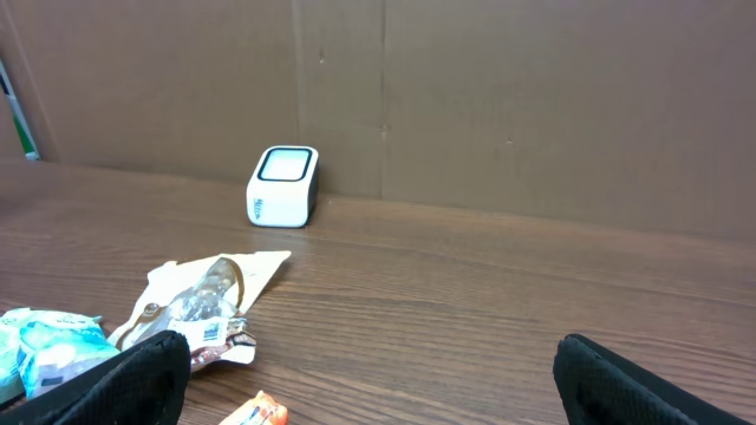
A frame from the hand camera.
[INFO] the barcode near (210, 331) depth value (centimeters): 31.1
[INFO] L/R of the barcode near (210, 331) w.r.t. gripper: left
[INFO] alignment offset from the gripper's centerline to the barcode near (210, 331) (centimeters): left by 13.5, down by 14.7
